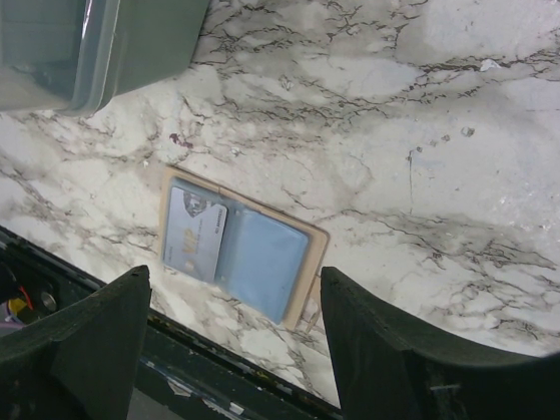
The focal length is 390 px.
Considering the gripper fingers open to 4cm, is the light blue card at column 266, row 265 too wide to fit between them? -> Yes.
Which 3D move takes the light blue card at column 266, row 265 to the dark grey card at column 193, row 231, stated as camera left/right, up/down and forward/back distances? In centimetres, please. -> 6.5cm left, 2.9cm up and 1.8cm forward.
